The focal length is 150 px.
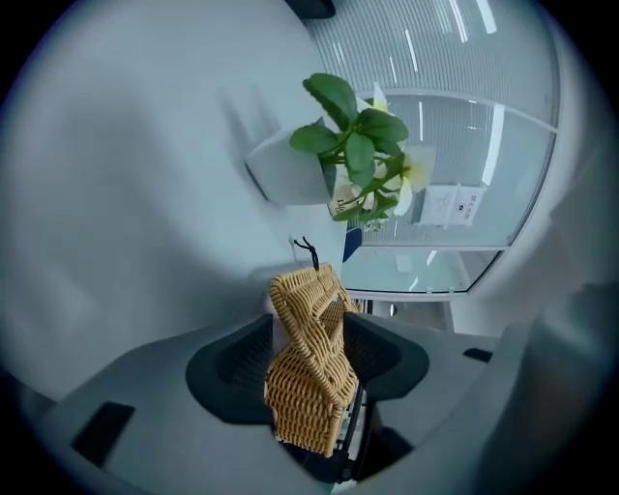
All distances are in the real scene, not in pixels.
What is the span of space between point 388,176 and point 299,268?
16.8cm

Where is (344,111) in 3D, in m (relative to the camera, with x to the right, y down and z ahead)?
(0.020, -0.074, 0.062)

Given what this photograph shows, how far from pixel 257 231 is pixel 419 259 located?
2.423m

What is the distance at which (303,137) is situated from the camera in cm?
7.2

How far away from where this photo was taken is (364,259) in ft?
7.140

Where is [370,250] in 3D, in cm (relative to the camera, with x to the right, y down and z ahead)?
(100.8, 8.8, 224.1)

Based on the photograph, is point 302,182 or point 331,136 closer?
point 331,136

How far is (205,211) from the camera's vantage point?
0.082 metres

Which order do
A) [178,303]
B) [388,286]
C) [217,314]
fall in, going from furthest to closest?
[388,286] → [217,314] → [178,303]

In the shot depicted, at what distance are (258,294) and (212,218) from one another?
0.264 feet

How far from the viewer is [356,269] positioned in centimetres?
209.9

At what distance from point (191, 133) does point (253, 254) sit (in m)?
0.104

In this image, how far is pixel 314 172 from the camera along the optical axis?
97 mm

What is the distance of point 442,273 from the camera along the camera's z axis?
1.583 metres

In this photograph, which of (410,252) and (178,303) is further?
(410,252)

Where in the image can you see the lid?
(307,371)

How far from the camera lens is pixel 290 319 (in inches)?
3.90

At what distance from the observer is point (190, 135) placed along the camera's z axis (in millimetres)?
64
